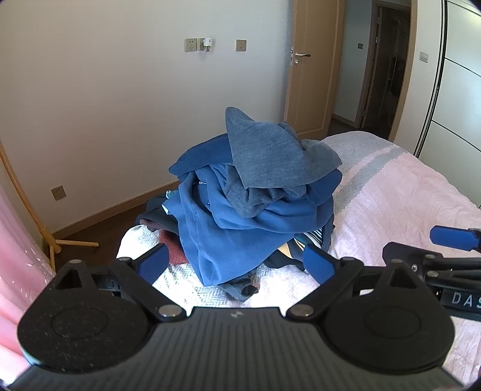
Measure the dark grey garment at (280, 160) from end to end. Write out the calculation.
Actual span ~ 20.2 cm
Edges: (230, 145), (327, 174)
Span in the image = sqrt((327 - 230)**2 + (174 - 145)**2) = 101 px
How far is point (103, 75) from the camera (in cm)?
85.8
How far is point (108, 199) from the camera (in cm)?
124.4
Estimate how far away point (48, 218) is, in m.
1.001
